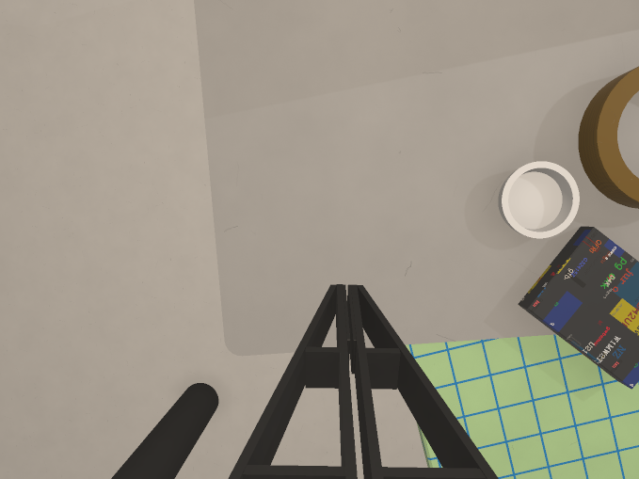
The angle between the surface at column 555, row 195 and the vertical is 90 deg.
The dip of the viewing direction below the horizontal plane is 86 deg.
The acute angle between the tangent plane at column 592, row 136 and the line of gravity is 1 deg.
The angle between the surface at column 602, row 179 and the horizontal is 90 deg.
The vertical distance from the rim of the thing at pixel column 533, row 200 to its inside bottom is 0.011 meters.
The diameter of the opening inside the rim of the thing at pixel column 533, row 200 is 0.046 meters.
